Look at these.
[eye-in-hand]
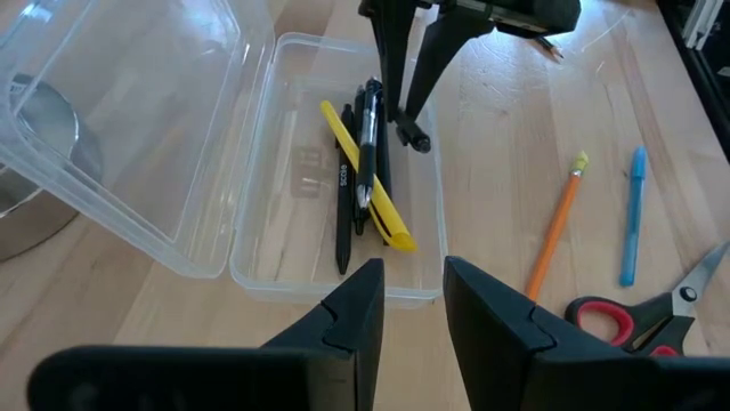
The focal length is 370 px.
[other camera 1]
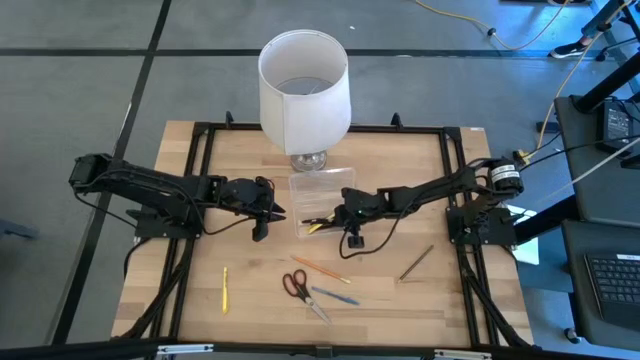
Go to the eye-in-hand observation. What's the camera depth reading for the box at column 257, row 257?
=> approx. 23.1 cm
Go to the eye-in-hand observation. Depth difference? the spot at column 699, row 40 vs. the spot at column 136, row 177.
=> approx. 21.9 cm
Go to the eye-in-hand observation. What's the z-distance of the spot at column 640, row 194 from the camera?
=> approx. 31.3 cm
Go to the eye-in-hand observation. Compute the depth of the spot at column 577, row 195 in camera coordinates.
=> approx. 30.6 cm
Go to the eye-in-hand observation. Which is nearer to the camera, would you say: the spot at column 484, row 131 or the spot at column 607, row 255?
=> the spot at column 607, row 255
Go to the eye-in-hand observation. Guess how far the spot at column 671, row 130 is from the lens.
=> approx. 37.6 cm
